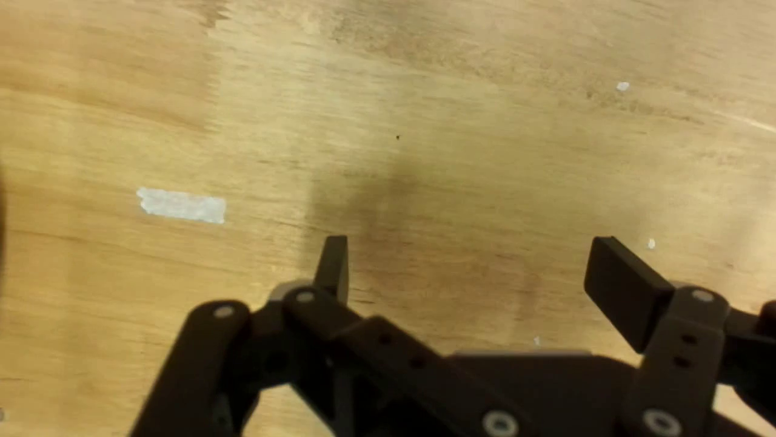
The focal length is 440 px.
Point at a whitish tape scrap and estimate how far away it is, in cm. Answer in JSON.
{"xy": [171, 204], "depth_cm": 21.3}
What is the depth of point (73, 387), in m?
0.243
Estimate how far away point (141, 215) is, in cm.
21.4
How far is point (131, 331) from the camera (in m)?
0.233
